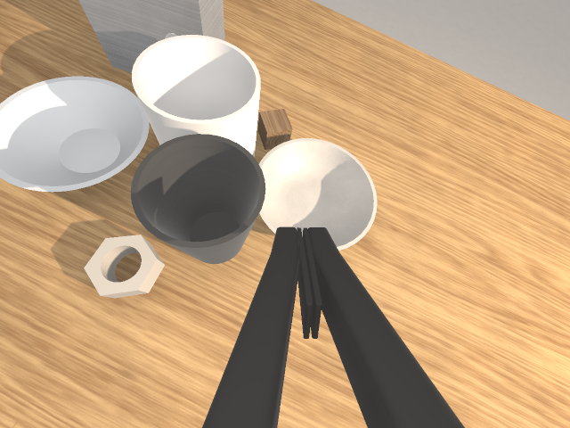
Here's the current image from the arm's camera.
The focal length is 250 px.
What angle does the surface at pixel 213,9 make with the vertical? 0 deg
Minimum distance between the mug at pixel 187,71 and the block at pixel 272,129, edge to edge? 1 cm
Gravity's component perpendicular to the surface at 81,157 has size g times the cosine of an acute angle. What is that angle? 0 deg
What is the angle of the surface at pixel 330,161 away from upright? 38 deg
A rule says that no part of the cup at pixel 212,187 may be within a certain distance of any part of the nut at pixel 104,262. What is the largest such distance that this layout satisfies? 2 cm
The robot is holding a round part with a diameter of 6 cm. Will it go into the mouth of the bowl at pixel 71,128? Yes
